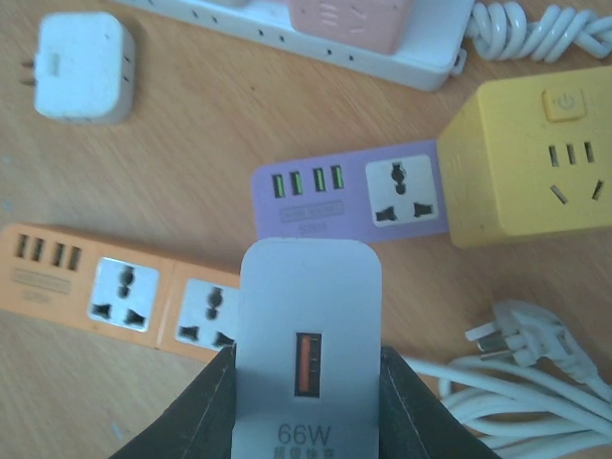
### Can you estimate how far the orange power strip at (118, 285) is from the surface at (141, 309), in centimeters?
1.8 cm

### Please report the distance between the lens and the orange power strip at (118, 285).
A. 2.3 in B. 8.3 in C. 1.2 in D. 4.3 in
B

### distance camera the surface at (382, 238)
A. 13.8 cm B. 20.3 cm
B

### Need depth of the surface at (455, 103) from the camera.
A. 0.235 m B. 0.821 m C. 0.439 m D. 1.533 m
A

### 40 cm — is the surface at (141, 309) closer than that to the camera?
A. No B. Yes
B

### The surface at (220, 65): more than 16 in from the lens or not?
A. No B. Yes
A

